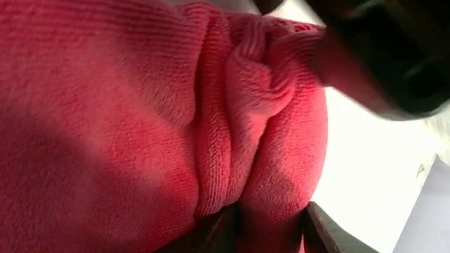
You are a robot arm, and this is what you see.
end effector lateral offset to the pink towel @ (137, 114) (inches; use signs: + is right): -1.3
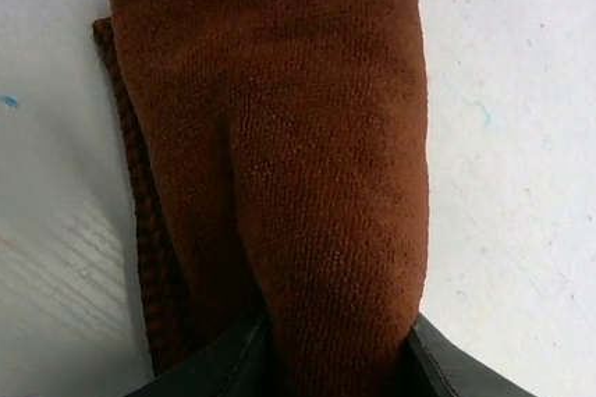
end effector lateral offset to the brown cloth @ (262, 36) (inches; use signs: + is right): -0.7
